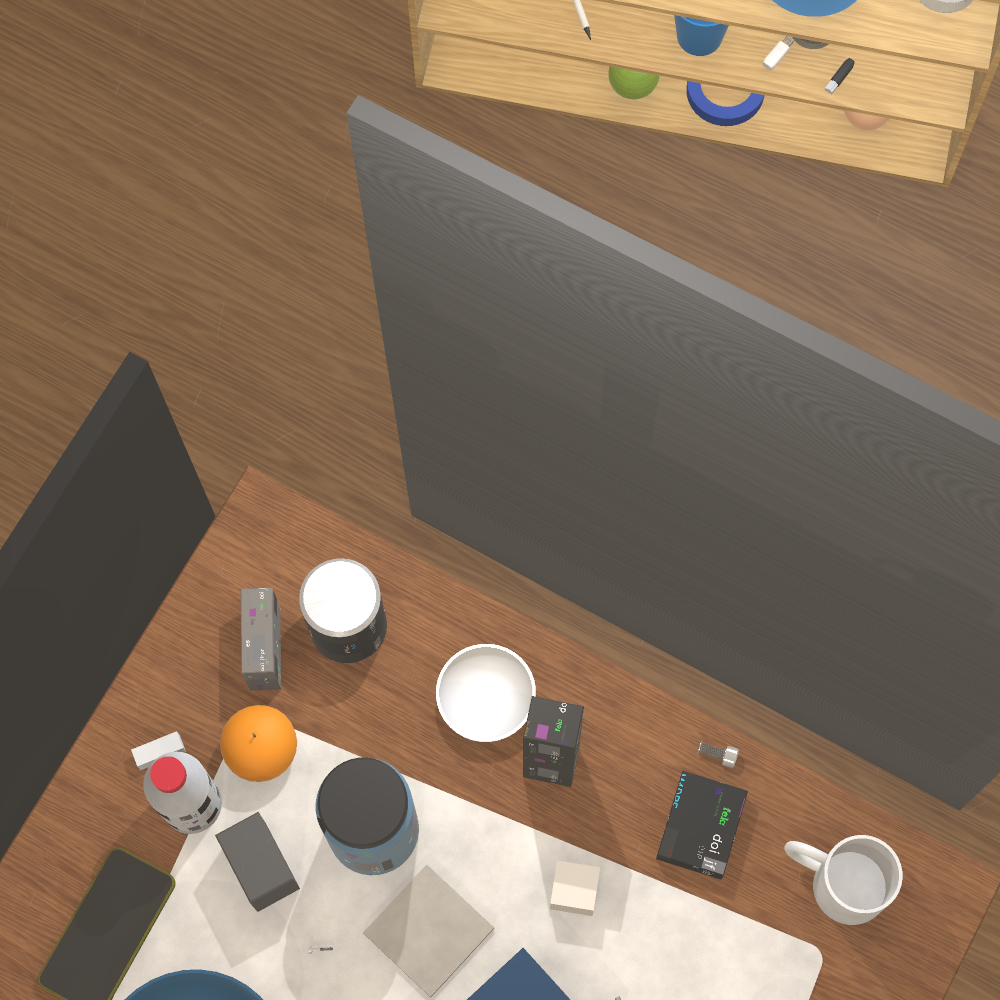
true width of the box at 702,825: 6 centimeters
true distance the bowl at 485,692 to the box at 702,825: 24 centimeters
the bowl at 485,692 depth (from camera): 216 centimeters
